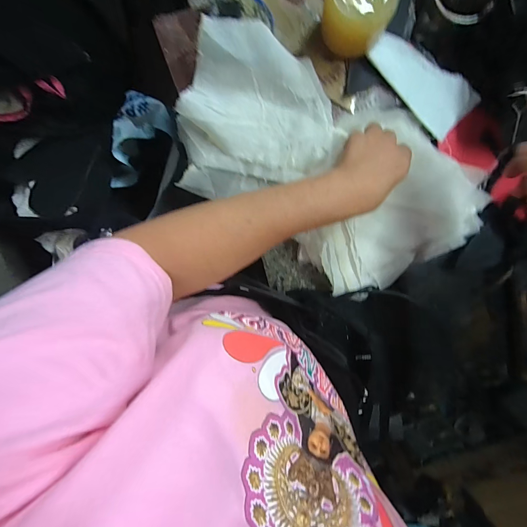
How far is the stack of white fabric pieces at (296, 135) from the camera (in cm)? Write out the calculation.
Edge pixels: (198, 36), (479, 230)
Actual span ≈ 43.3 cm
Span in the image = √((479 − 198)² + (230 − 36)²) = 341 px
Focal length ≈ 310 px
Depth = focal length × actual span / span in the image = 310 × 43.3 / 341 = 39.4 cm
